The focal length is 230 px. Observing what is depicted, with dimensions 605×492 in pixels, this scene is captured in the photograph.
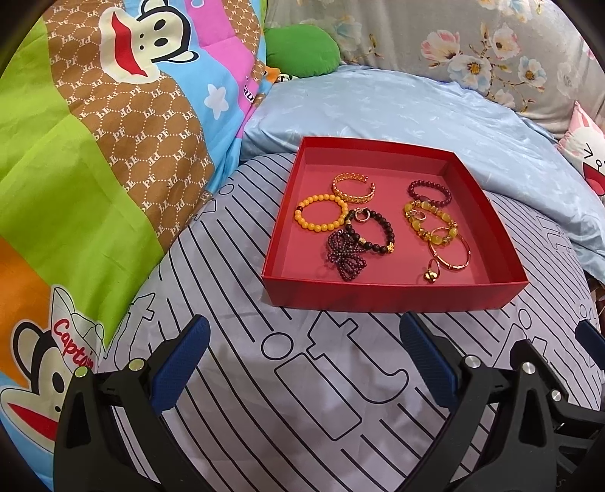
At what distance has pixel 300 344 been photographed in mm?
177

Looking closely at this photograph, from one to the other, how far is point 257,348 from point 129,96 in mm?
317

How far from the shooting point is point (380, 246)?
0.23 m

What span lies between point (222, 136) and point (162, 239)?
0.20 meters

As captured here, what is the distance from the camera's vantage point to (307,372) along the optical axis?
0.528 ft

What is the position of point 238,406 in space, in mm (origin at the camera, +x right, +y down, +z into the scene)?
(-49, 123, 143)

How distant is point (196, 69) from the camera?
259mm

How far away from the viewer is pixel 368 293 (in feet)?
0.53

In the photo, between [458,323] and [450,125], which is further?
[450,125]

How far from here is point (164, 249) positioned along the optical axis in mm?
252

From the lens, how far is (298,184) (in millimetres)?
286

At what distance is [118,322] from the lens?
189 mm

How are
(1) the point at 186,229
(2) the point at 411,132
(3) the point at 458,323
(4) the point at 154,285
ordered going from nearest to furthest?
(3) the point at 458,323, (4) the point at 154,285, (1) the point at 186,229, (2) the point at 411,132

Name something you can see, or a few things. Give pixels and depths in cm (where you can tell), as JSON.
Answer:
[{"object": "yellow stone bracelet", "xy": [431, 223]}, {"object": "dark bead bracelet", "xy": [373, 231]}, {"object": "maroon bracelet", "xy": [429, 193]}, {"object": "purple beaded bow", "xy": [346, 256], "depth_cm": 22.0}, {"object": "red tray", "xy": [393, 297], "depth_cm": 16.3}, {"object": "light blue pillow", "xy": [397, 110], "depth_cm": 43.4}]

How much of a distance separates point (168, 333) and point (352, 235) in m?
0.21

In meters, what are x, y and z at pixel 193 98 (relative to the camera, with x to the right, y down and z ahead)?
(-0.154, -0.210, 0.255)

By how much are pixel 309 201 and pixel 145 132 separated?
0.23 metres

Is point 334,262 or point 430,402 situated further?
point 334,262
